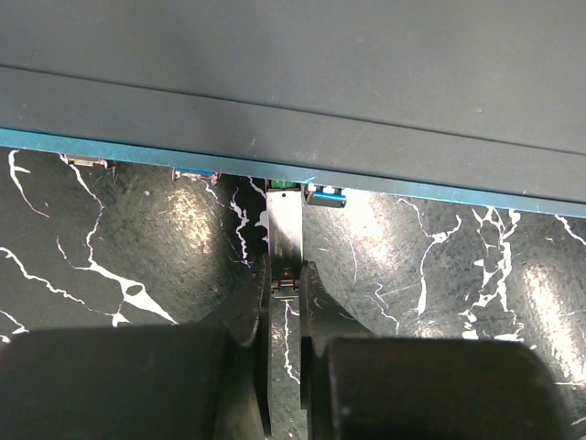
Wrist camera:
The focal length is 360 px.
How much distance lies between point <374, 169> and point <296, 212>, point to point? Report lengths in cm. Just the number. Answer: 4.4
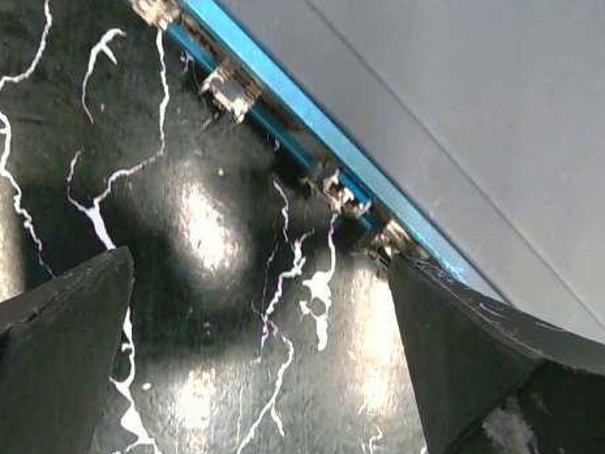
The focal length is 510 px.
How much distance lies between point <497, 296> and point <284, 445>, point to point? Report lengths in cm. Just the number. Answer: 8.7
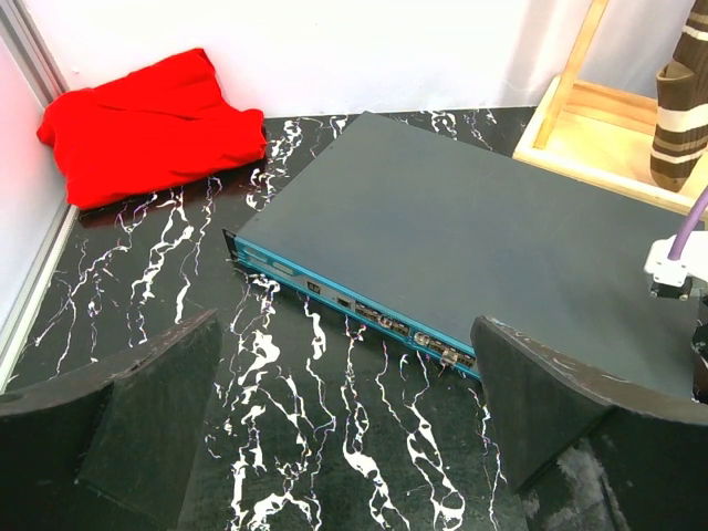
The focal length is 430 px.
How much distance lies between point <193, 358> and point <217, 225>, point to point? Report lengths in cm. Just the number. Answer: 43.3
